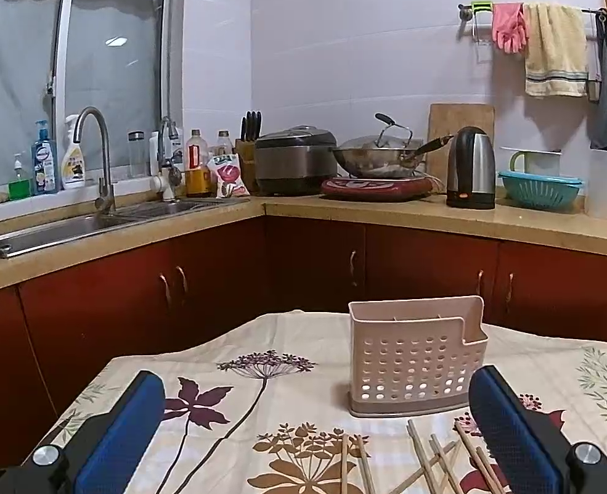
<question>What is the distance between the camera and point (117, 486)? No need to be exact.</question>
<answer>7 centimeters.</answer>
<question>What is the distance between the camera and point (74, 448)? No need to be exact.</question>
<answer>7 centimeters.</answer>
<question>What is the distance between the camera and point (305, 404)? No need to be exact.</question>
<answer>51 centimeters.</answer>
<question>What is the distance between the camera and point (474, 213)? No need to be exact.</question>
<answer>92 centimeters.</answer>
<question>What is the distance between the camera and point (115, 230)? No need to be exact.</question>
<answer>82 centimeters.</answer>
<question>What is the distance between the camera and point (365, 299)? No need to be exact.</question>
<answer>107 centimeters.</answer>
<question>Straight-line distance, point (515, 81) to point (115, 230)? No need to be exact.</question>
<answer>139 centimeters.</answer>
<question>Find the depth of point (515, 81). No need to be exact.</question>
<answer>114 centimeters.</answer>
